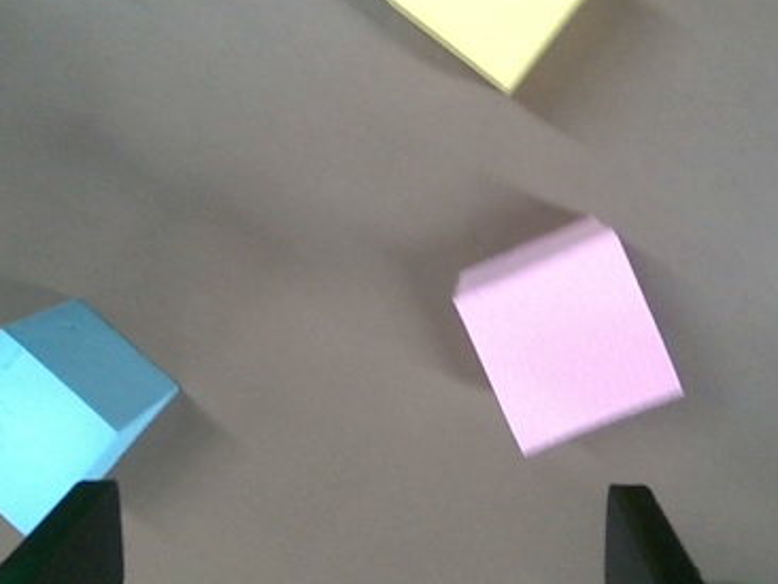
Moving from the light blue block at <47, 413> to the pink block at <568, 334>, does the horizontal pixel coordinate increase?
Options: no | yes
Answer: yes
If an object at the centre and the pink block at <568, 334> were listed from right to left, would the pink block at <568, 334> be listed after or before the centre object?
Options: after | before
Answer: before
